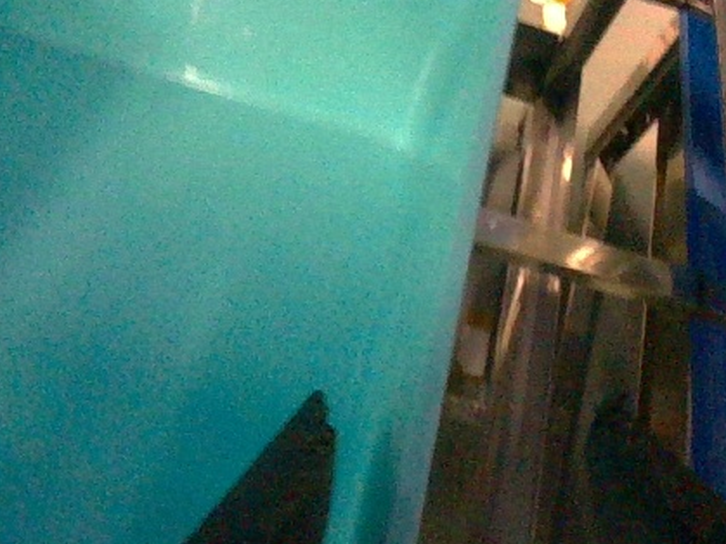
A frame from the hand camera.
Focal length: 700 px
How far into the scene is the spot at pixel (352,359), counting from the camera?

approx. 7.3 inches

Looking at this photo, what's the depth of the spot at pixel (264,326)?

approx. 7.3 inches

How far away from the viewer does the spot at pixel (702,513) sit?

approx. 3.0 inches

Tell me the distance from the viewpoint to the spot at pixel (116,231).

approx. 7.9 inches

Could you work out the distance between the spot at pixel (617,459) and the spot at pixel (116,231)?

approx. 6.1 inches

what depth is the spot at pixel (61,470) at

approx. 6.7 inches

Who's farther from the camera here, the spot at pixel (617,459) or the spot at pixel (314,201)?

the spot at pixel (314,201)

